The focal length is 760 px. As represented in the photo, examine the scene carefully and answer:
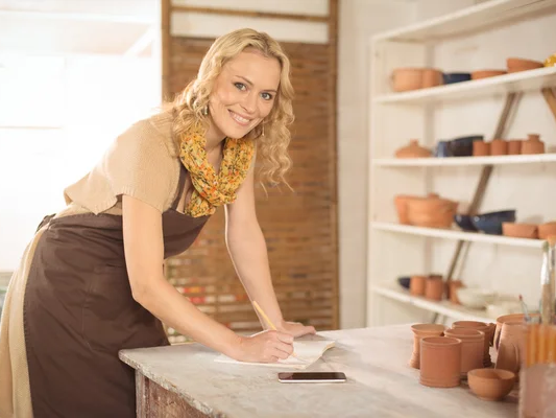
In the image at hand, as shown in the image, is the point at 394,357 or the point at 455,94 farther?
the point at 455,94

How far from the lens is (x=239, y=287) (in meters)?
4.85

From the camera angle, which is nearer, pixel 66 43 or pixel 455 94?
pixel 455 94

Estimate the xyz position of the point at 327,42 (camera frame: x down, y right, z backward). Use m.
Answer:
(-1.10, 0.32, -5.03)

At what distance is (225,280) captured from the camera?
481 centimetres

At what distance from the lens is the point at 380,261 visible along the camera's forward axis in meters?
4.82

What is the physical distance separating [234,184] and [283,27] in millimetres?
2909

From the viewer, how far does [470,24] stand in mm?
4305

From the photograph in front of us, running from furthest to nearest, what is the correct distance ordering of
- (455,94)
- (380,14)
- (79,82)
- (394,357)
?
(79,82) → (380,14) → (455,94) → (394,357)

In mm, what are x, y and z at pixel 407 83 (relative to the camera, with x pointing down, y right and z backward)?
(-745, 767, -4505)

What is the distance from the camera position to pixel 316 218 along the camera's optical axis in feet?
16.6

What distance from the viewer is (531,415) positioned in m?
1.34

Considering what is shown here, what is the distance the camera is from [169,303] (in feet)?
6.16

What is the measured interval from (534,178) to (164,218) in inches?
104

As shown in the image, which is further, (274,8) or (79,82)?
(79,82)

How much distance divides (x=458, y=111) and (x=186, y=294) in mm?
2038

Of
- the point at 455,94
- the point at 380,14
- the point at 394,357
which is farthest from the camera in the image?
the point at 380,14

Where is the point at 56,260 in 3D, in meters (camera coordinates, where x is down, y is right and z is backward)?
(0.14, -0.61, -2.12)

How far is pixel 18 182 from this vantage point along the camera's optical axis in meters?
6.01

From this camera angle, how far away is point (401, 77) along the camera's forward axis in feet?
14.9

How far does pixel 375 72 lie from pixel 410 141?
0.49 m

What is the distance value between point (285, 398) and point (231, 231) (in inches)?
38.2

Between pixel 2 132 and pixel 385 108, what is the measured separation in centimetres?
302
